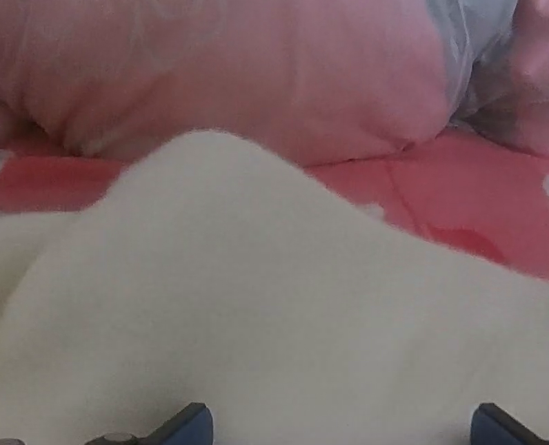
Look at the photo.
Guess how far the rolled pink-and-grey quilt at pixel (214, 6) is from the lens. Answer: 266 millimeters
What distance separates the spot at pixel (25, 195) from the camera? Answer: 277 millimeters
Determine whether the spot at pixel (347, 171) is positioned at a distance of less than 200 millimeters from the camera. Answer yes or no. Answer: no
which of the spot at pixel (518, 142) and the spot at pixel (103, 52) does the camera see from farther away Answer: the spot at pixel (518, 142)
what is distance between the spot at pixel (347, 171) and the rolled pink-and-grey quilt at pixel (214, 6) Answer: 154 millimeters
